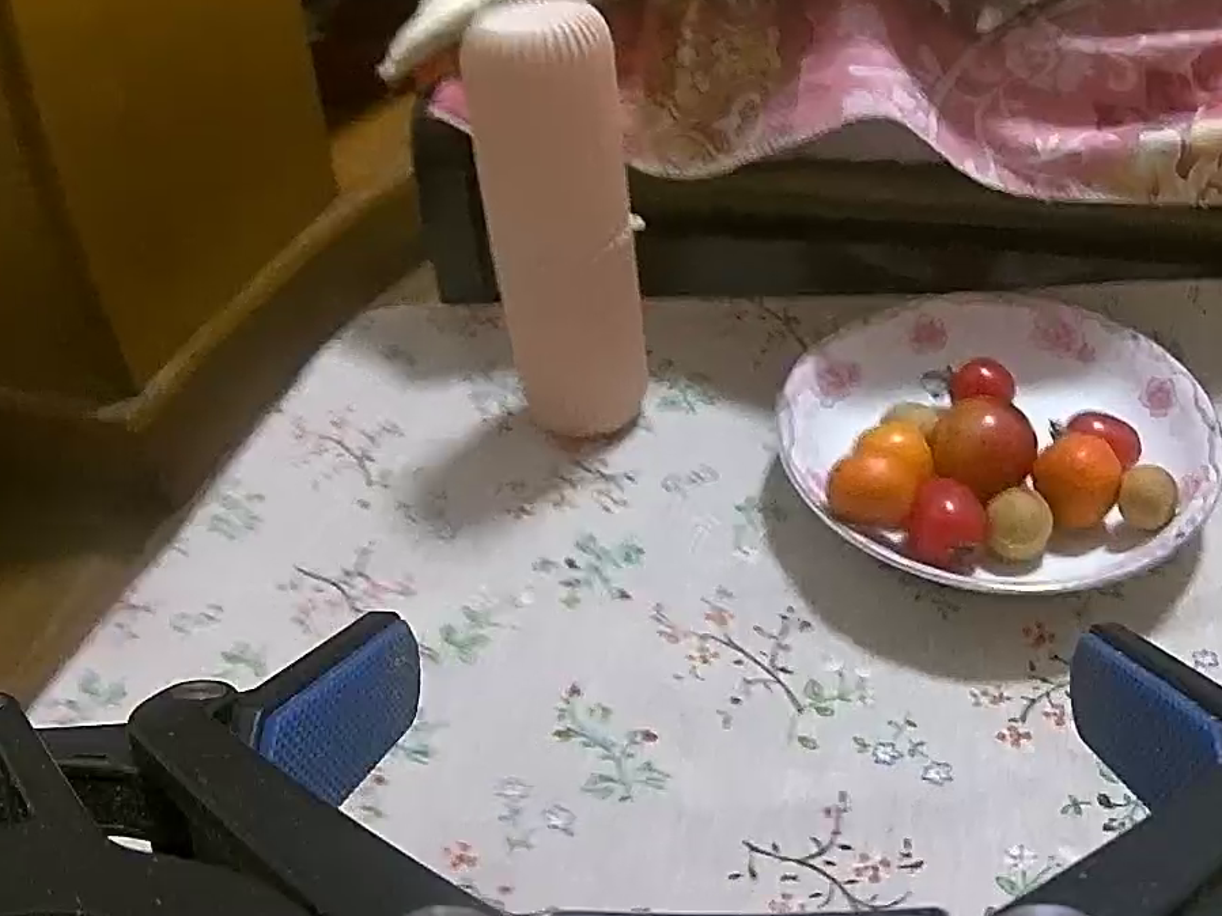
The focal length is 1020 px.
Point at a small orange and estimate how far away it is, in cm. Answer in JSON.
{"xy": [871, 489], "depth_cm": 36.0}
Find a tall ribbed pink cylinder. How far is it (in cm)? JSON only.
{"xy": [538, 67], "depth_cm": 34.8}
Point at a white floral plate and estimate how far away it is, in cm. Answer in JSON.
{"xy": [1075, 360], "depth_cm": 45.3}
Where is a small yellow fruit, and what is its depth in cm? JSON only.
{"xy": [1150, 496], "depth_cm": 35.7}
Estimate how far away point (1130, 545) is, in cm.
37.2
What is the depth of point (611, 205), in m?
0.393
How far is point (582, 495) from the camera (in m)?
0.425
